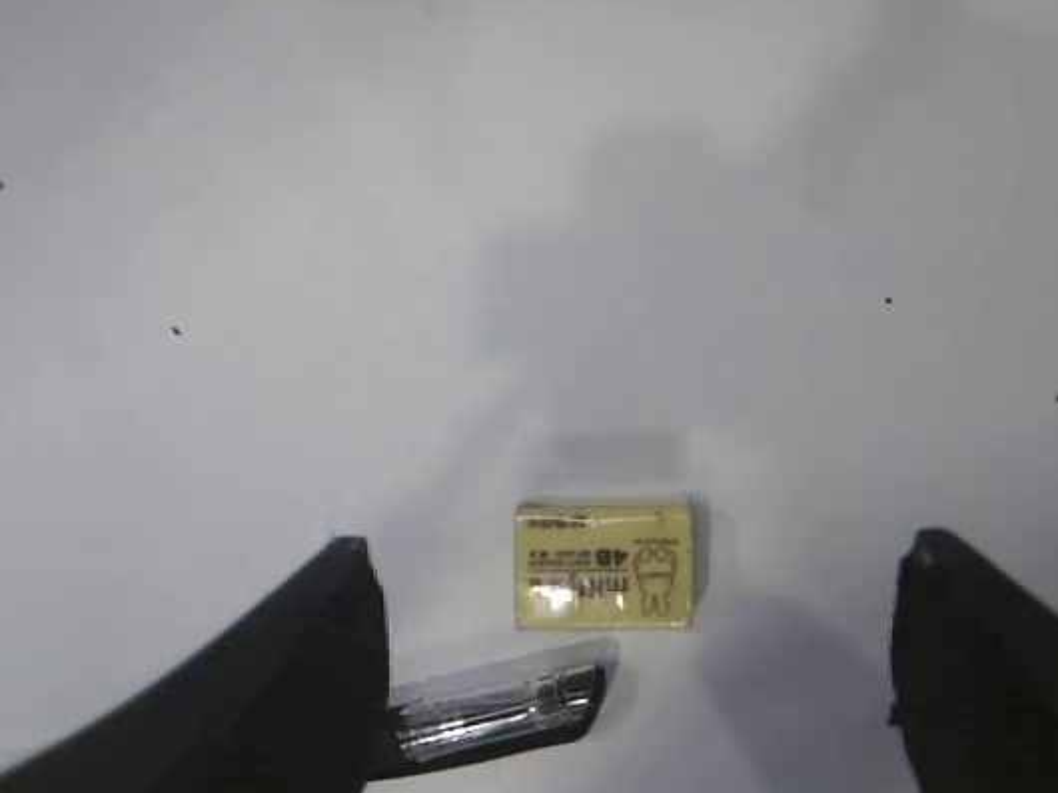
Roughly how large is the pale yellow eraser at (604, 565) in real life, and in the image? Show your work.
True span ≈ 3.1 cm
Opposite edges: (518, 565), (693, 565)
Span in pixels = 693 - 518 = 175 px
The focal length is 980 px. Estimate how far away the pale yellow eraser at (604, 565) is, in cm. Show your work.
Distance from the camera = focal length × true span / span in pixels = 980 × 3.1 / 175 = 17.4 cm
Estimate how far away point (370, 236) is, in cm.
18.9
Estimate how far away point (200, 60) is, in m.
0.191
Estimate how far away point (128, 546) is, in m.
0.191
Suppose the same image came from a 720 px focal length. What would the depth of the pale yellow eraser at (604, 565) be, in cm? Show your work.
Distance from the camera = focal length × true span / span in pixels = 720 × 3.1 / 175 = 12.8 cm
